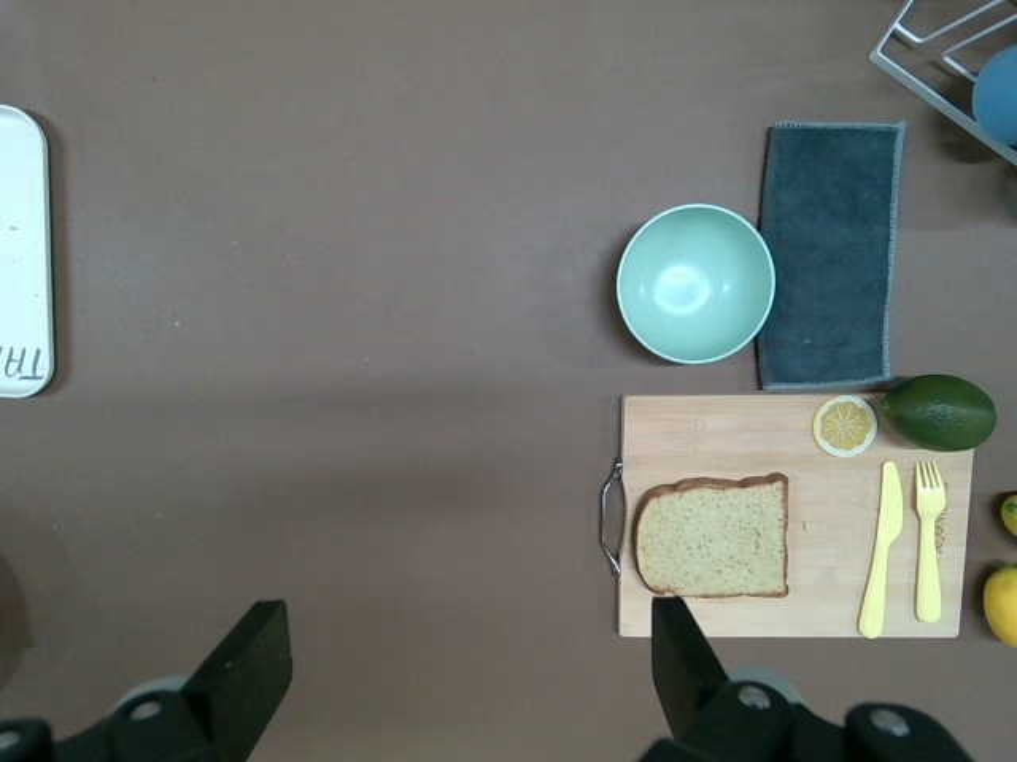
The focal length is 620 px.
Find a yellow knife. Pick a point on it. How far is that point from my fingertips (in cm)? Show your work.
Where the fingertips would meet: pixel (471, 607), depth ≈ 16.4 cm
Yellow knife: pixel (892, 504), depth ≈ 57.3 cm
Ahead = object depth - fingertip depth = 57.3 - 16.4 = 40.9 cm
Right of the fingertips ≈ 36.8 cm
Down from the fingertips ≈ 5.4 cm
Straight-line distance = sqrt(ahead^2 + right^2 + down^2) = sqrt(40.9^2 + 36.8^2 + 5.4^2) = 55.3 cm
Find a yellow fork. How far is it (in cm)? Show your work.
Location: (930, 492)
Edges: (930, 462), (930, 621)
Span in pixels = 621 - 462 = 159 px
Physical span ≈ 15.6 cm
Distance from the camera = focal length * physical span / span in pixels = 620 * 15.6 / 159 = 60.8 cm
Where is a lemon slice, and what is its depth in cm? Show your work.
Location: (846, 419)
Edges: (812, 426), (876, 426)
Span in pixels = 876 - 812 = 64 px
Physical span ≈ 5.9 cm
Distance from the camera = focal length * physical span / span in pixels = 620 * 5.9 / 64 = 57.2 cm
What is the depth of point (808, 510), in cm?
57.6
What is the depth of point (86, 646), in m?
0.616
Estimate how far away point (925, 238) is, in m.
0.558
